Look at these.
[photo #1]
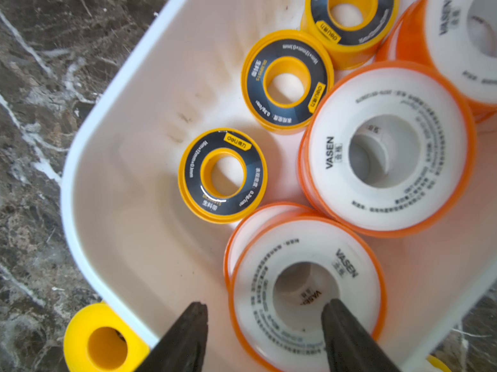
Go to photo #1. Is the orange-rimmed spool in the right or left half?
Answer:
right
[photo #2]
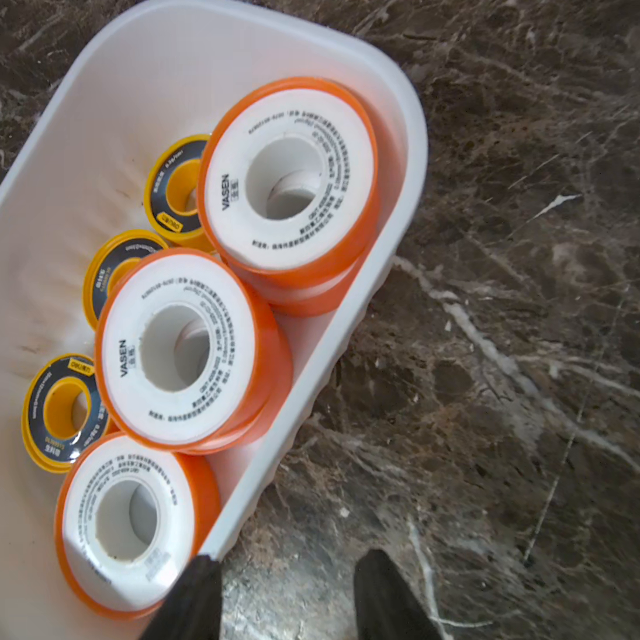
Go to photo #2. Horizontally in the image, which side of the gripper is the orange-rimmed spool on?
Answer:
left
